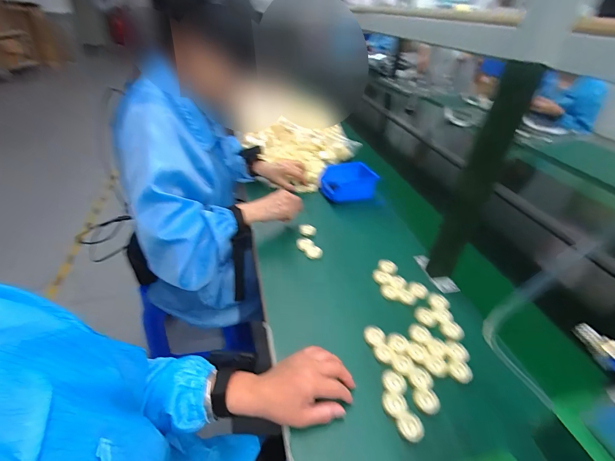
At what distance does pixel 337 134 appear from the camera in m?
1.101

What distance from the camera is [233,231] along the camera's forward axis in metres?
0.644

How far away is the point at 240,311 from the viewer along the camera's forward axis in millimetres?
935

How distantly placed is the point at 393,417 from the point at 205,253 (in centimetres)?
43.8

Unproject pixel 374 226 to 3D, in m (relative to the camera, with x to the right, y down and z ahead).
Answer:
(0.171, -0.009, 0.779)

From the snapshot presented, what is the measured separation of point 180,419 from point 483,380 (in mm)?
470

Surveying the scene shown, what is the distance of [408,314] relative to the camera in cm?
57.0

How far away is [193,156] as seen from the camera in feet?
2.117

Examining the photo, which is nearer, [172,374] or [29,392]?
[29,392]

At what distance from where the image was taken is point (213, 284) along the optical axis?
0.866 metres

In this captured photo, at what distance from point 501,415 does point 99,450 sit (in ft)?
1.720

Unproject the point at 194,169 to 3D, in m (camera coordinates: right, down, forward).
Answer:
(-0.240, -0.129, 0.645)

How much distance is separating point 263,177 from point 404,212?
16.47 inches

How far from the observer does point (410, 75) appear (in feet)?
7.439

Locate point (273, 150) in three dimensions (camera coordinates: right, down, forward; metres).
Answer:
(-0.115, -0.275, 1.040)

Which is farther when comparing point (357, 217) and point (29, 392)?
point (357, 217)

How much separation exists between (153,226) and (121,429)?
1.229ft

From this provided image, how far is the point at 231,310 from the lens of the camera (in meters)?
0.929

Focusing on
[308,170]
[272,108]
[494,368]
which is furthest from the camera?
[272,108]

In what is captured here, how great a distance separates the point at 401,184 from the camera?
89.4cm

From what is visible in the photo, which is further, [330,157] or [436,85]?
[436,85]

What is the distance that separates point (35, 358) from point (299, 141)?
37.46 inches

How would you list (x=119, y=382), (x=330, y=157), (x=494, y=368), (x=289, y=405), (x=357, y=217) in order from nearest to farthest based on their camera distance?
(x=119, y=382)
(x=289, y=405)
(x=494, y=368)
(x=357, y=217)
(x=330, y=157)
